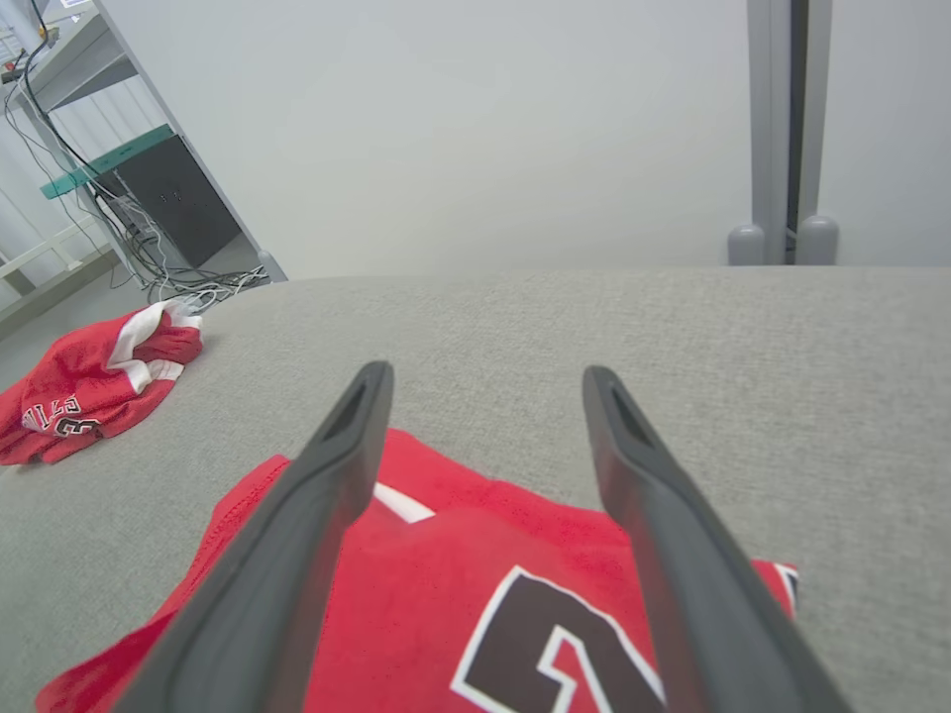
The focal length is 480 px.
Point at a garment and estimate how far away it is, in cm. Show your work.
Location: (96, 384)
Endpoints: (70, 332), (117, 434)
Apparent size = sqrt((117 - 70)^2 + (434 - 332)^2) = 112 px
Physical size ≈ 9.1 cm
Distance from the camera = focal length * physical size / apparent size = 480 * 9.1 / 112 = 39.0 cm
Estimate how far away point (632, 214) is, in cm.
60.1
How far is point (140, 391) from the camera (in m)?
0.395
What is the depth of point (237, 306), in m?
0.552
